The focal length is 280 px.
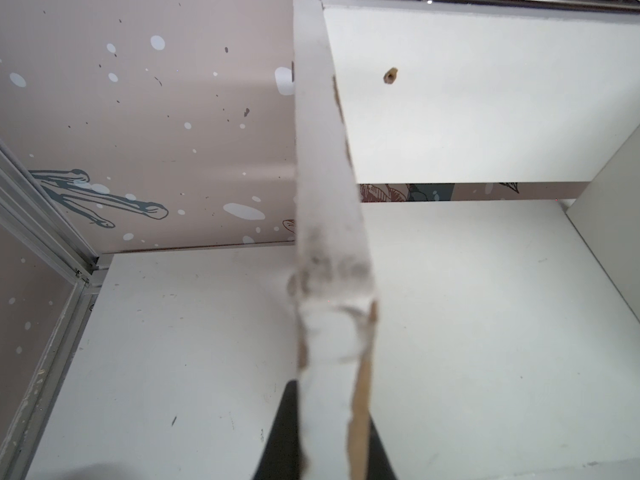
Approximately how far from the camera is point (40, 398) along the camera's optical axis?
388 mm

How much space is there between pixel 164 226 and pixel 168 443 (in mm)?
284

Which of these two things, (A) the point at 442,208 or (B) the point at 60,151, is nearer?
(A) the point at 442,208

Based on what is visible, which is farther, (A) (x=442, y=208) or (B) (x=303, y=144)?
(A) (x=442, y=208)

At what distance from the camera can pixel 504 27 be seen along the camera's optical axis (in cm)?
11.0

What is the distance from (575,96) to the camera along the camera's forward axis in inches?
5.26

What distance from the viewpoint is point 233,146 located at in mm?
385

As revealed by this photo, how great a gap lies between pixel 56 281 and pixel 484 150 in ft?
1.915

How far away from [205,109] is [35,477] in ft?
1.341

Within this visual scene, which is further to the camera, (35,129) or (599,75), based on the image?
(35,129)

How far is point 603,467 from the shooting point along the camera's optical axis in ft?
0.393

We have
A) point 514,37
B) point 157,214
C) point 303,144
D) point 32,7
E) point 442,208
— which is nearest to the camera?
point 303,144

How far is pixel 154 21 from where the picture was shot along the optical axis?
278 millimetres

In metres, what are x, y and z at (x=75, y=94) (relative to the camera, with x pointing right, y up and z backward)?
(-0.265, 0.149, -0.315)

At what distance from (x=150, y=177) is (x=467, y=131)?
404 millimetres

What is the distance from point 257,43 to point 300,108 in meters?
0.299

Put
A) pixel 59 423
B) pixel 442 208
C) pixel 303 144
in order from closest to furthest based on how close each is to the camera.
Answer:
pixel 303 144 → pixel 442 208 → pixel 59 423

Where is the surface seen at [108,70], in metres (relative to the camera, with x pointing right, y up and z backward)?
(-0.222, 0.167, -0.303)

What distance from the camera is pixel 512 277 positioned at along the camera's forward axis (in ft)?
0.555

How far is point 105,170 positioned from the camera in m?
0.386

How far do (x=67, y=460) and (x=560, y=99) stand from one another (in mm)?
513

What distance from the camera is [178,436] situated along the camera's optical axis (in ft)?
1.081

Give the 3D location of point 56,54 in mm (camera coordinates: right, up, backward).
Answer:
(-261, 172, -287)
